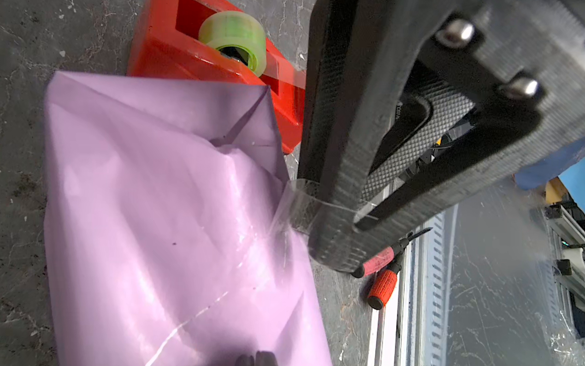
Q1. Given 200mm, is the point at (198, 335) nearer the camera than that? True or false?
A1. true

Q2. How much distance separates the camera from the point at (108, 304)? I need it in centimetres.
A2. about 7.4cm

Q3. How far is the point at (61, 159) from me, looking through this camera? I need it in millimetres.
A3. about 75mm

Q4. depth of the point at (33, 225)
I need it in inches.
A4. about 6.4in

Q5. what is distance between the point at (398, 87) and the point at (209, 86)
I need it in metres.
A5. about 0.061m

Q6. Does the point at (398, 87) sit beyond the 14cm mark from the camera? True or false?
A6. false

